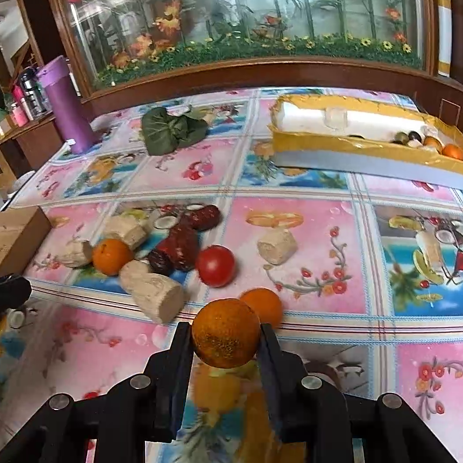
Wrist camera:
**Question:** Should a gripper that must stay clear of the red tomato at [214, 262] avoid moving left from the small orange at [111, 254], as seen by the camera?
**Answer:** no

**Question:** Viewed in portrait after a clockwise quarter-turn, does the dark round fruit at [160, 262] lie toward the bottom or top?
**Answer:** top

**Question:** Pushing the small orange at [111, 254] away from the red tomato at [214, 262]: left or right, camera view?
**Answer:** left

